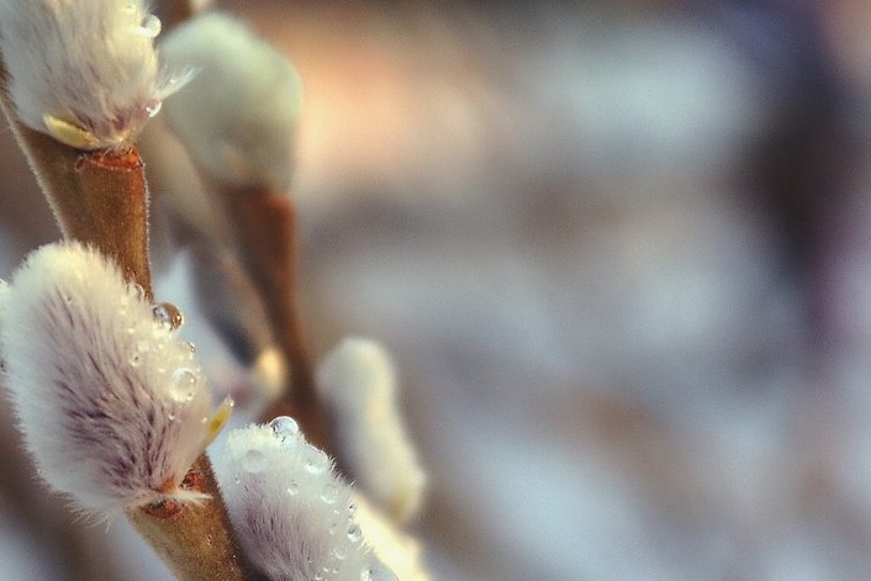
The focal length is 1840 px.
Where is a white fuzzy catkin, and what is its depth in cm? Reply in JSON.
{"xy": [101, 381], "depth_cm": 10.6}
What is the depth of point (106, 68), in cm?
10.6
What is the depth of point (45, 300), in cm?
10.4
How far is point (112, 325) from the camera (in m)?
0.105
